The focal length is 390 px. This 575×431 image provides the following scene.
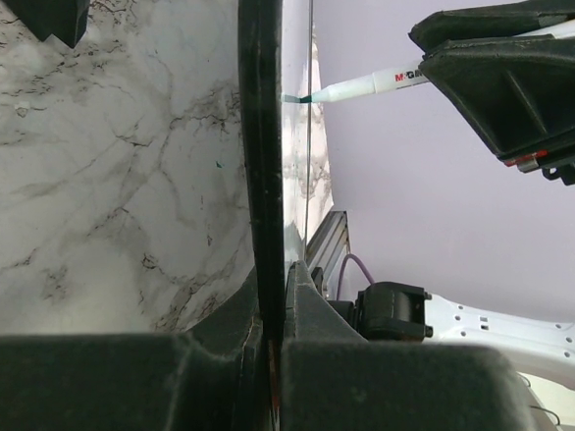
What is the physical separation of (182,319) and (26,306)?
112 millimetres

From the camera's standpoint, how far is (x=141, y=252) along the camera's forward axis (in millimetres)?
222

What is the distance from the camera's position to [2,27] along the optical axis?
0.152 metres

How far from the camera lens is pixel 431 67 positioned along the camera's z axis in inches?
5.93

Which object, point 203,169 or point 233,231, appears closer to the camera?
point 203,169

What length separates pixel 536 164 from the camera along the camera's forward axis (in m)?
0.194

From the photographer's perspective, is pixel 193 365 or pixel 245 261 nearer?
pixel 193 365

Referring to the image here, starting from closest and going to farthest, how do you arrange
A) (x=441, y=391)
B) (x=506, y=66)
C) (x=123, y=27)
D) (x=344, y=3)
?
(x=441, y=391) < (x=506, y=66) < (x=123, y=27) < (x=344, y=3)

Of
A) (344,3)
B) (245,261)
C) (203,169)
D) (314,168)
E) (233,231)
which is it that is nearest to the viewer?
(203,169)

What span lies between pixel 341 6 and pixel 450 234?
43.8cm

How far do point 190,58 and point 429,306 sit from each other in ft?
1.156

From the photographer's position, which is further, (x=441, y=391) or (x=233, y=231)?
(x=233, y=231)

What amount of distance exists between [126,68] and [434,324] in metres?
0.376

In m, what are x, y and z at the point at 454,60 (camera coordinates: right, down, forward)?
(0.065, -0.060, 0.148)

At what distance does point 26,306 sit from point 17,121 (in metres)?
0.075

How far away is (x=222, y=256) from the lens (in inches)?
12.18

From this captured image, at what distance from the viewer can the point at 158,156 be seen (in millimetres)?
238

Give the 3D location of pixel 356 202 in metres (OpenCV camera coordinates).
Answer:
(0.132, -0.024, 0.733)

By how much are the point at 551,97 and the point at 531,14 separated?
3.7 cm

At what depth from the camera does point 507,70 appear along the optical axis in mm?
156

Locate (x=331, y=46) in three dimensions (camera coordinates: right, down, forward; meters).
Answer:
(0.074, -0.284, 0.646)

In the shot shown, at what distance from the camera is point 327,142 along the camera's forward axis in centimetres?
70.7

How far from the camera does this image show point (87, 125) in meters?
0.189
